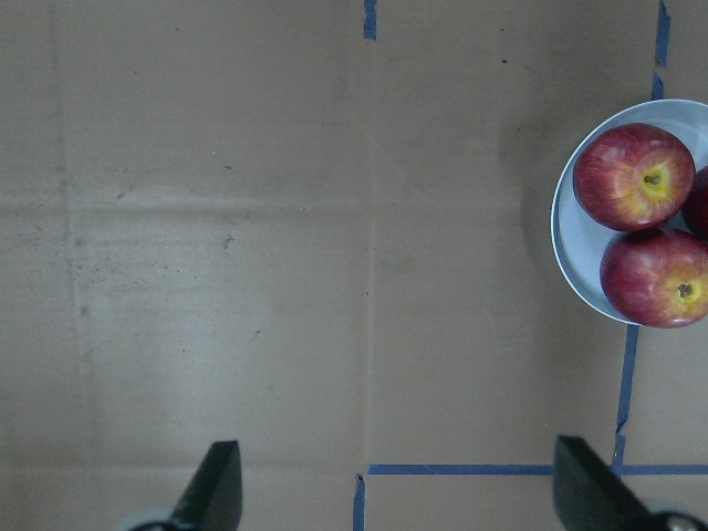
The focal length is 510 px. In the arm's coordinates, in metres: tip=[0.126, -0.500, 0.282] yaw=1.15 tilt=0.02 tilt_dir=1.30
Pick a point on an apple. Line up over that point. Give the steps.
Apple: at (633, 176)
Going straight down, the gripper lands at: (365, 301)
Offset right in the picture ≈ 0.186 m
Offset up in the picture ≈ 0.095 m
Picture right, in the arm's axes = (cos(yaw), sin(yaw)) = (cos(1.15), sin(1.15)) = (0.408, 0.913)
Picture up, in the arm's axes = (-sin(yaw), cos(yaw)) = (-0.913, 0.408)
Move = offset right × picture right + offset up × picture up = 0.186 × (0.408, 0.913) + 0.095 × (-0.913, 0.408) = (-0.011, 0.209) m
New position = tip + move = (0.126, -0.500) + (-0.011, 0.209) = (0.115, -0.291) m
Length of the move = √((-0.011)² + 0.209²) = 0.209 m
Lined up to begin with (within 0.02 m)? 0.209 ≥ 0.02, so no
